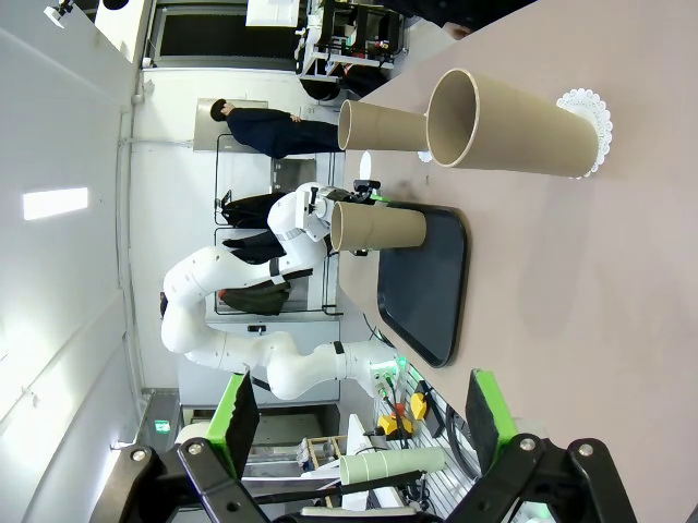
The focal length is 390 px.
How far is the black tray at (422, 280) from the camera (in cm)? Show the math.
Real size: about 26.6 cm
Edge pixels: (414, 349), (430, 206)
Size in the image = sqrt((430 - 414)^2 + (349 - 206)^2) = 144 px
Depth = focal length * real size / size in the image = 390 * 26.6 / 144 = 72.0 cm
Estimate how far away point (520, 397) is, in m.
0.44
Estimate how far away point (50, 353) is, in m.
2.23
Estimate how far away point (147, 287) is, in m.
4.23
